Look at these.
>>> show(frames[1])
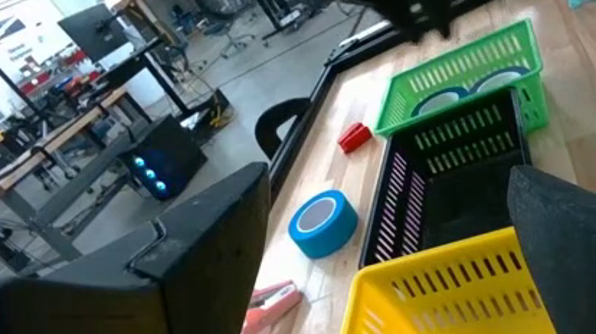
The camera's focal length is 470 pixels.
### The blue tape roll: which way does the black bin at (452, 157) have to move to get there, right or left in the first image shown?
left

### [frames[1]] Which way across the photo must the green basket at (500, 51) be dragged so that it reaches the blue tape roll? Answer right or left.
left

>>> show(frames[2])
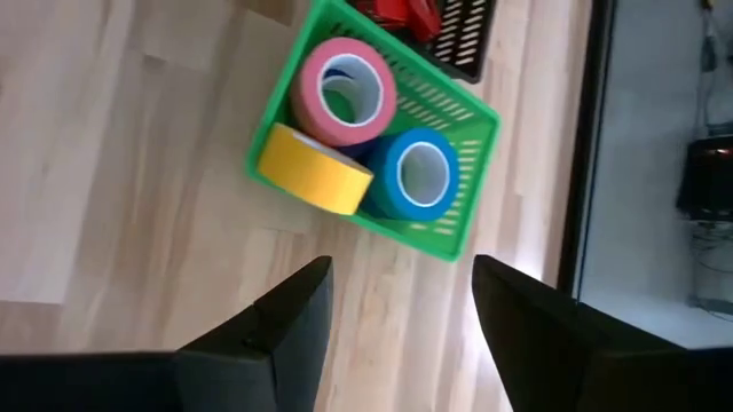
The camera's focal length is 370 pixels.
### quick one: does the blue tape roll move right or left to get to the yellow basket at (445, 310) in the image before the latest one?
right

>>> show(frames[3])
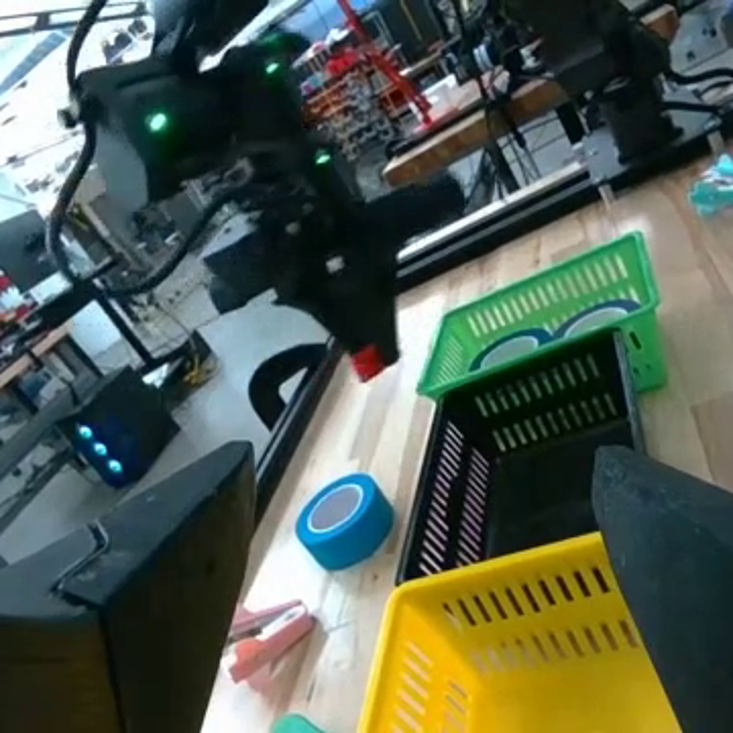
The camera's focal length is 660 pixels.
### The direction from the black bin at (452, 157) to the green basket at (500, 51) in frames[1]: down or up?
up

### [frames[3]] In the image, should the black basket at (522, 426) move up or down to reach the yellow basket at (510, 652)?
down

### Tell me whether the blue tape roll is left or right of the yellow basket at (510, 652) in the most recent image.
left

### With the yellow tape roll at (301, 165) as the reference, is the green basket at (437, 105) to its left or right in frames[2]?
right

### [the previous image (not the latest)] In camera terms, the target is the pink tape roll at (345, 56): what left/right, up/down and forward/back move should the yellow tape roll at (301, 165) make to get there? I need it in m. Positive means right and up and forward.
[+0.018, +0.067, +0.038]

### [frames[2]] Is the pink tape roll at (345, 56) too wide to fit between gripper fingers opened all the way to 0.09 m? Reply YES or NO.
NO

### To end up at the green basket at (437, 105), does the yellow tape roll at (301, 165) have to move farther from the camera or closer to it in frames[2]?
farther

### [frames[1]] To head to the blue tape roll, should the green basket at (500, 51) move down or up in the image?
down

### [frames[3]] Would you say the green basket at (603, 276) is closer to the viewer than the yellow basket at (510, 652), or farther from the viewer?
farther

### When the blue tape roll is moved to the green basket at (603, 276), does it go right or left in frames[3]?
right

